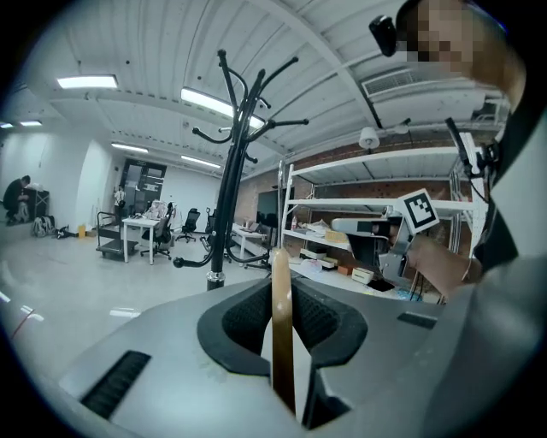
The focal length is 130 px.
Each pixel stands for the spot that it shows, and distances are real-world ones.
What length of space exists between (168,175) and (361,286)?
20.849 feet

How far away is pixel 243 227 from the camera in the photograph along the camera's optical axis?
3615 mm

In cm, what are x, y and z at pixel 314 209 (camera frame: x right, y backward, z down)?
(68.1, -215.8, -13.5)

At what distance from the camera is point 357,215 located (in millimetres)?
1621

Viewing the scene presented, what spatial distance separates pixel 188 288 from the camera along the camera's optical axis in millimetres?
1531

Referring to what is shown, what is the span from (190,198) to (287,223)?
457.1 centimetres

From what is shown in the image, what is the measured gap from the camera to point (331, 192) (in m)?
1.984

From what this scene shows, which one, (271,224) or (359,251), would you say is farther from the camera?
(271,224)

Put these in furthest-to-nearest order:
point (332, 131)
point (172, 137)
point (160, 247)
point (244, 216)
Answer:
point (244, 216) > point (172, 137) > point (160, 247) > point (332, 131)

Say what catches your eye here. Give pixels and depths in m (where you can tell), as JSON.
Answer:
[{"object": "coat rack", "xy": [228, 180], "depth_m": 0.306}, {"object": "hanger", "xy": [279, 325]}]

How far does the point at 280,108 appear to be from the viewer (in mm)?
1686

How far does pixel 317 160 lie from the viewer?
91.15 inches

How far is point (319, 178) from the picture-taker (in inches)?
72.90

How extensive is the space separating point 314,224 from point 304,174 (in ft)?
2.436

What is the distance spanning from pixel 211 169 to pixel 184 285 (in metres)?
4.431

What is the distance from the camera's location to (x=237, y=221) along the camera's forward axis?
4829mm

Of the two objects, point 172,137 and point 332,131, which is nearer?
point 332,131

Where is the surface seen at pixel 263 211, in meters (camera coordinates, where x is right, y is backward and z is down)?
(-0.252, -2.781, -0.115)
